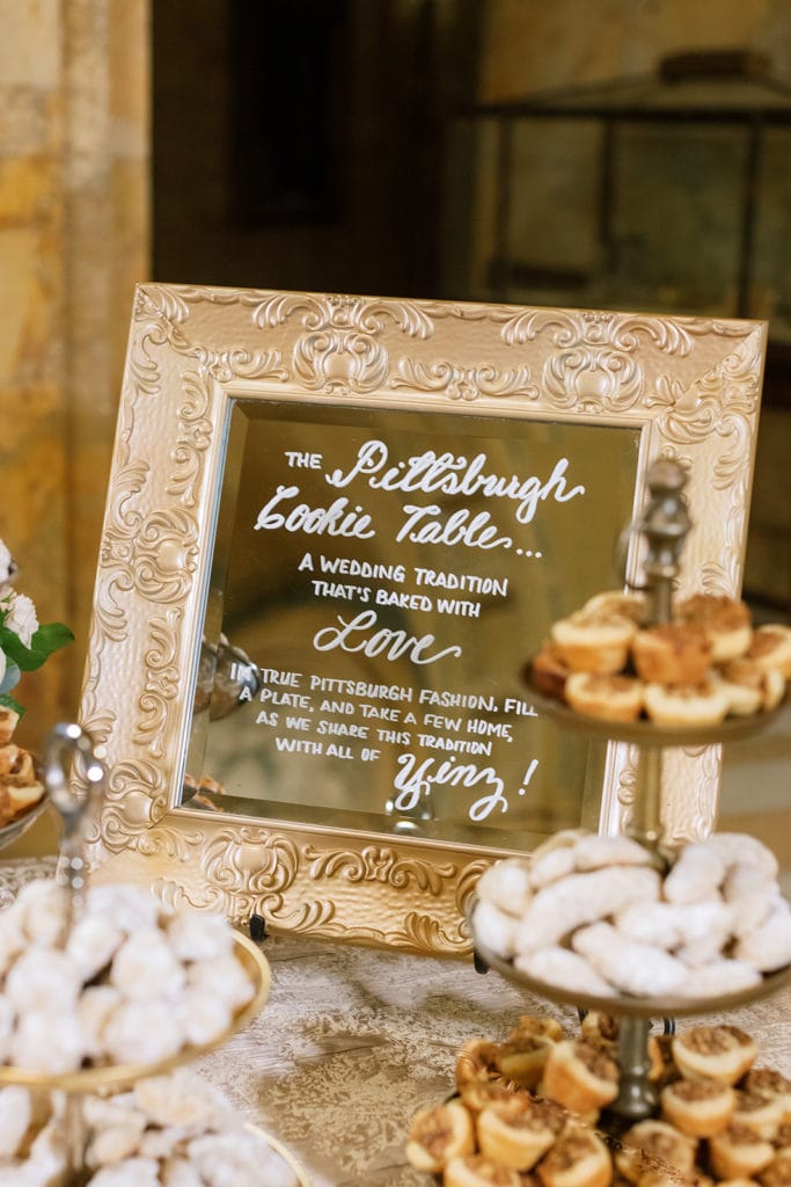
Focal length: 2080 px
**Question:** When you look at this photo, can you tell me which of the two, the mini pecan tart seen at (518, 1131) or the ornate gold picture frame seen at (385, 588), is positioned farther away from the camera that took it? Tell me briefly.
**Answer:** Probably the ornate gold picture frame.

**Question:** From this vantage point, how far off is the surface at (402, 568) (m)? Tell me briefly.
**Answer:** About 1.48 meters.

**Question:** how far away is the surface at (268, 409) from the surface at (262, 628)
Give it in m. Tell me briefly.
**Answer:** I get 0.16 meters.

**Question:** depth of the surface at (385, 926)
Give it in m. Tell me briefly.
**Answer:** Looks like 1.44 meters.

